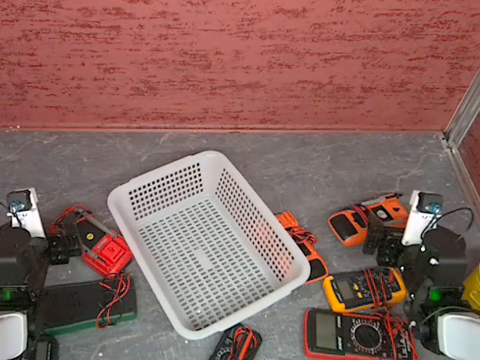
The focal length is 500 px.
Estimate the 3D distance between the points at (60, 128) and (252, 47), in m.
0.52
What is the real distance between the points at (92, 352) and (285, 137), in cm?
66.9
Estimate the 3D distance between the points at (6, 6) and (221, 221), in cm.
61.9
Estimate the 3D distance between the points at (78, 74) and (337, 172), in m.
0.63
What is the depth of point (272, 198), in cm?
111.1
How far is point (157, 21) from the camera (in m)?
1.03
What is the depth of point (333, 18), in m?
1.03
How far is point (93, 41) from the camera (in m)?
1.07
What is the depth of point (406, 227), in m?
0.82
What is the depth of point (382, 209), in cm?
104.8
